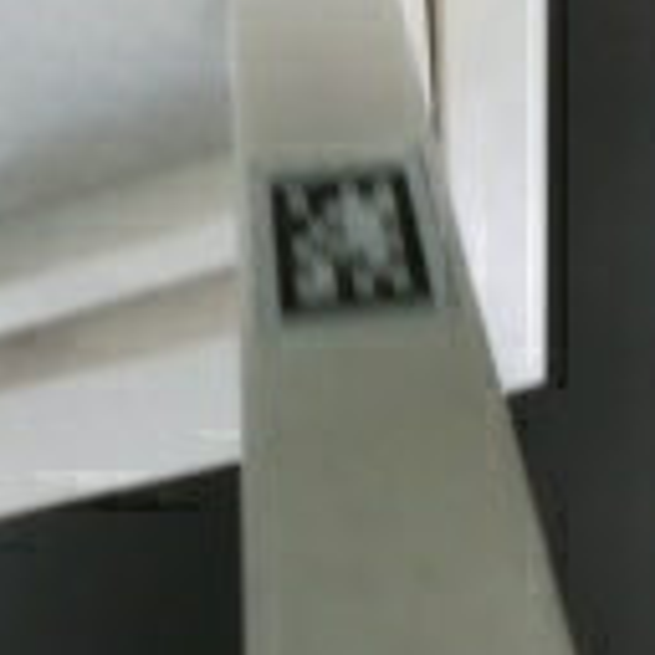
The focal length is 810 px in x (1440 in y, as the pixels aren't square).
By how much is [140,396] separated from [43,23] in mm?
56

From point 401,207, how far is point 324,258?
0.013 meters

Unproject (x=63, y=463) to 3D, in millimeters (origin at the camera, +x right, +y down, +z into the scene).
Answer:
(-64, 19, 194)

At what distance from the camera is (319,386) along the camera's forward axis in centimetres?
9.4

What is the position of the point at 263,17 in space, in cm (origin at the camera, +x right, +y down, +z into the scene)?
(-1.2, -3.3, 15.2)

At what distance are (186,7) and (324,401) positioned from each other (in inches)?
4.59

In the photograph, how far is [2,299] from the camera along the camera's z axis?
0.184 meters

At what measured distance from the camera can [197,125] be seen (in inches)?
7.88

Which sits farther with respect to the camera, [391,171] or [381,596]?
[391,171]

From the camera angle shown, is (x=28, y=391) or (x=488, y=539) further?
(x=28, y=391)

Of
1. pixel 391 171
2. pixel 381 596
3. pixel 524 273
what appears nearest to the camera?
pixel 381 596

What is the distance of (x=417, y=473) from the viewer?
0.086m

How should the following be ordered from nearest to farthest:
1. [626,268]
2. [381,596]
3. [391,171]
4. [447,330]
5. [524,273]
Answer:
[381,596] → [447,330] → [391,171] → [524,273] → [626,268]

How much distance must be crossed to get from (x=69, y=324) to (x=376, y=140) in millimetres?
95

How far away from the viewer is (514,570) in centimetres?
7.9

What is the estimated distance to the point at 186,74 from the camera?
197mm

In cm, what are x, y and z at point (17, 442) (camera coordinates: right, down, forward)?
(-7.5, 1.6, 19.3)

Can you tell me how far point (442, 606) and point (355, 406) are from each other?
20 mm

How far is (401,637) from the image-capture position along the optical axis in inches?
2.95

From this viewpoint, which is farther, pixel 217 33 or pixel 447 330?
pixel 217 33

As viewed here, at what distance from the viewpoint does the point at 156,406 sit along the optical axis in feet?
0.625

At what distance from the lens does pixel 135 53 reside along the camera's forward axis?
19.6 cm
